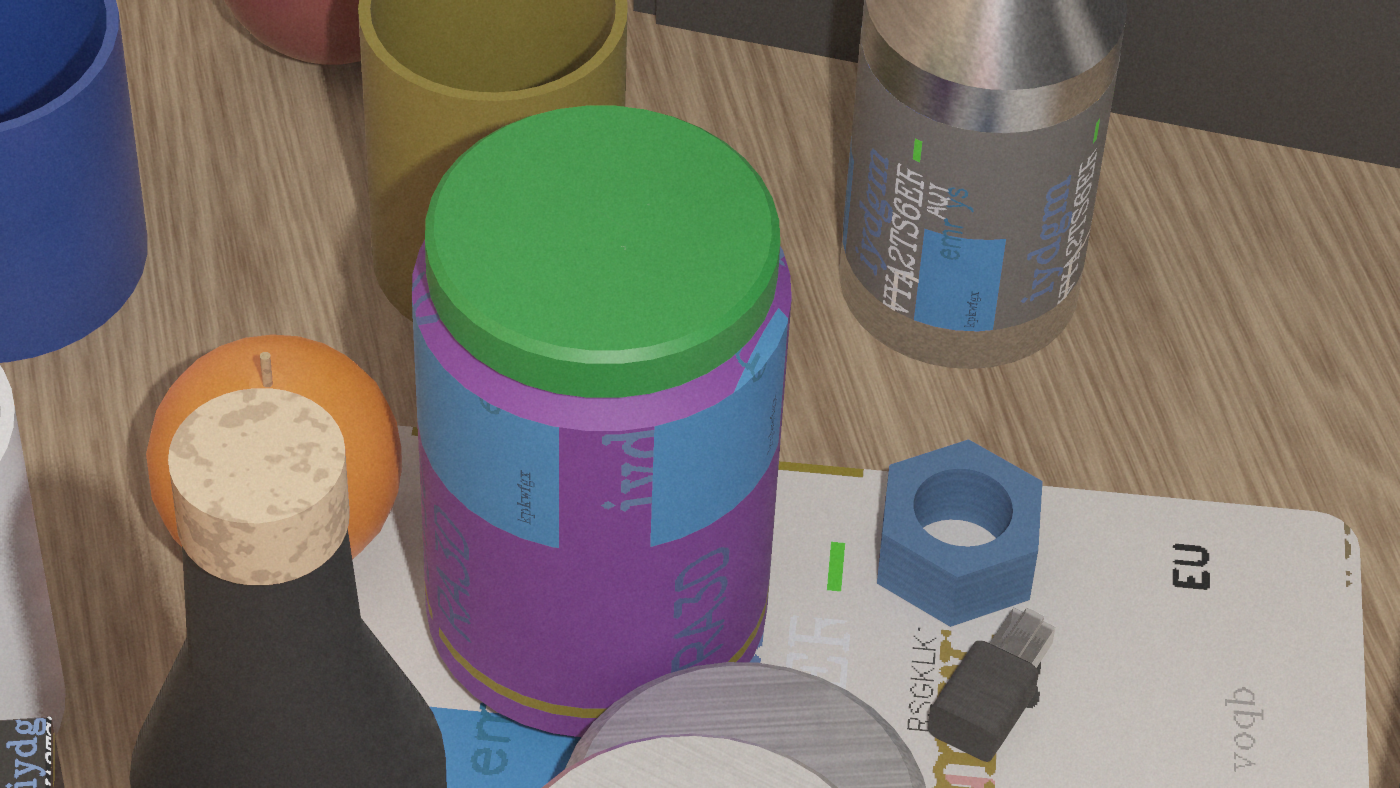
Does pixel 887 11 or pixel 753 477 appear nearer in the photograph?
pixel 753 477

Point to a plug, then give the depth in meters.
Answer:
(992,686), 0.833 meters

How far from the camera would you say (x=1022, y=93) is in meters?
0.840

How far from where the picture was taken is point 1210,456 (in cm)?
89.9

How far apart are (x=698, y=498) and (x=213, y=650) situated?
180 millimetres

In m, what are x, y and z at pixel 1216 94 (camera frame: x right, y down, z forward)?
(0.144, -0.084, 0.967)

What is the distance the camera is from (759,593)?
32.56 inches

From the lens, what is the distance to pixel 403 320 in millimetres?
921

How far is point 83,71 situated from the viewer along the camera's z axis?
92.0cm

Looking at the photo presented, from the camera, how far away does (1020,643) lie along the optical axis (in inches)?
33.17

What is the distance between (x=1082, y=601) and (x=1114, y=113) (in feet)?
0.577

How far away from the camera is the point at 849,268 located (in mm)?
920

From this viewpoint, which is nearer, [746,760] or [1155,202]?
[746,760]

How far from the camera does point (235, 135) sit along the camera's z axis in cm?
96.4

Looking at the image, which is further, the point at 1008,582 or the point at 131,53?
the point at 131,53

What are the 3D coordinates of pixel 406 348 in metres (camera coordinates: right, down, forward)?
(-0.078, -0.012, 0.915)

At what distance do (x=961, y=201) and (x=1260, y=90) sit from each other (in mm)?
134

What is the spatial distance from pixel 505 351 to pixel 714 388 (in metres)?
0.047
